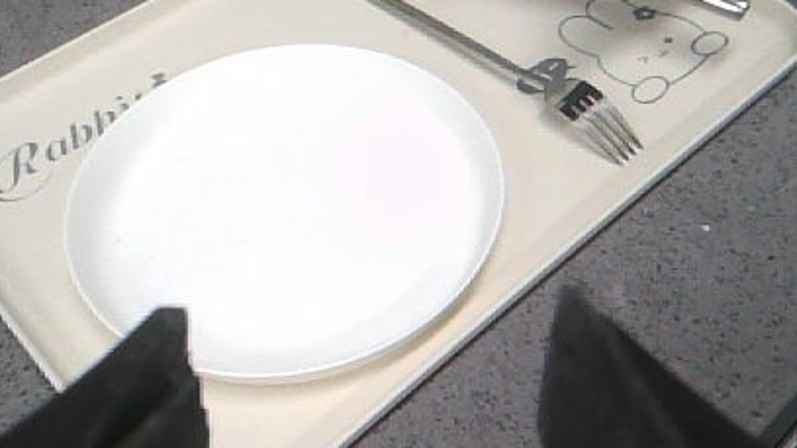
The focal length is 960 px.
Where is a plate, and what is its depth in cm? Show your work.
Location: (298, 194)
Opposite edges: (74, 273), (496, 153)
Size in the image = √((496 − 74)² + (273 − 153)²) = 439 px
Actual size ≈ 17.9 cm
Depth = focal length × actual size / size in the image = 960 × 17.9 / 439 = 39.1 cm
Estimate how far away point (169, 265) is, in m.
0.396
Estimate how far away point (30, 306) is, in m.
0.390
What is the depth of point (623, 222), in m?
0.404
